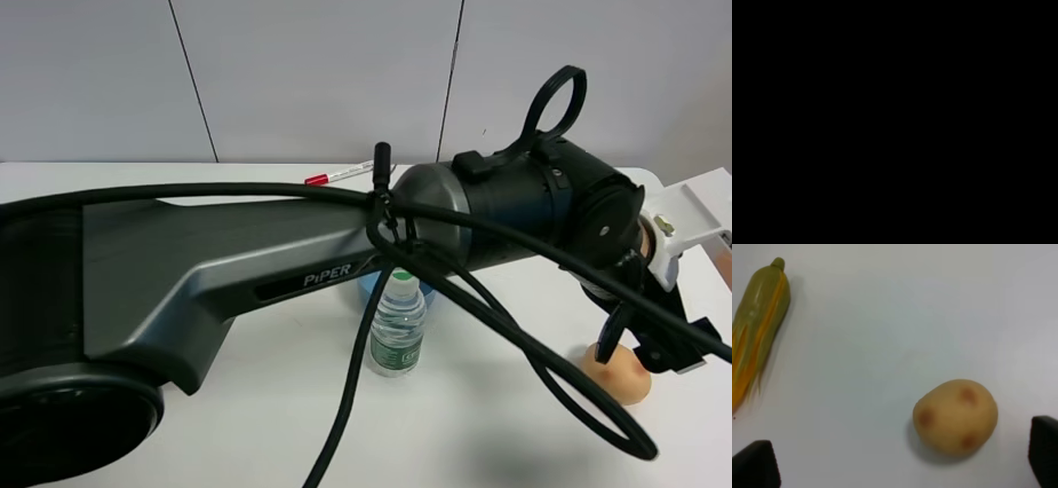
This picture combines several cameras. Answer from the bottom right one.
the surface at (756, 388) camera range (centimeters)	35.3
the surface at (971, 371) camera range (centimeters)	29.2
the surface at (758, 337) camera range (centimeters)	34.5
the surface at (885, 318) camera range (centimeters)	33.7
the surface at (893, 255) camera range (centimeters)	36.9
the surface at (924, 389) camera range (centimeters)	29.8
